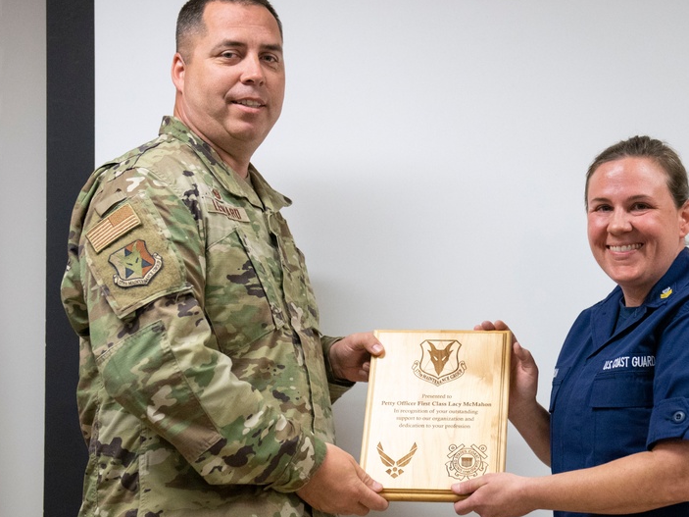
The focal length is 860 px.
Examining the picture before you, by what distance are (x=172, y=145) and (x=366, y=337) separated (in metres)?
0.57

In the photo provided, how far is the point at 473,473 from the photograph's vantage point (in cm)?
163

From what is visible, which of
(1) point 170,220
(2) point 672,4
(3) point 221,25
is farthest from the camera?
(2) point 672,4

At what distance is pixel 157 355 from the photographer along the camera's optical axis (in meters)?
1.41

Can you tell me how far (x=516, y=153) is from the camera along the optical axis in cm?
223

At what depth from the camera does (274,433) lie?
4.81 ft

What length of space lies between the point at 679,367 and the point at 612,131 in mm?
933

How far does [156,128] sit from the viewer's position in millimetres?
2269

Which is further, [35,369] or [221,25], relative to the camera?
[35,369]

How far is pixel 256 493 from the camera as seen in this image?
154 cm

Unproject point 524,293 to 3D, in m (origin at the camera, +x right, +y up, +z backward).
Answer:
(0.47, -0.09, -2.21)

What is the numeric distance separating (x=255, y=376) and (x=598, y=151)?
1.15 meters

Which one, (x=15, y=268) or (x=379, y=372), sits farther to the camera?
(x=15, y=268)

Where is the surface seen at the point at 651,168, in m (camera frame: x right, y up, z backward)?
(0.60, 0.18, -1.66)

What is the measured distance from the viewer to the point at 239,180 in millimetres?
1768

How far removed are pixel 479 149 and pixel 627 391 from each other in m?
0.88

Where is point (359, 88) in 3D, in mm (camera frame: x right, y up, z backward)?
(39, 443, -2270)

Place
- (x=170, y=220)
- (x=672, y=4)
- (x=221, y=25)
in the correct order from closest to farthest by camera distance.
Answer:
(x=170, y=220) → (x=221, y=25) → (x=672, y=4)

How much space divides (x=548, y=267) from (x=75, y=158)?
125cm

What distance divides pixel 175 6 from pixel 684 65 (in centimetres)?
134

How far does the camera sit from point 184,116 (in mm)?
1825

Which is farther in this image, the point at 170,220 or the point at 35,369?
the point at 35,369

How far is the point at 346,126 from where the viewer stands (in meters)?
2.27
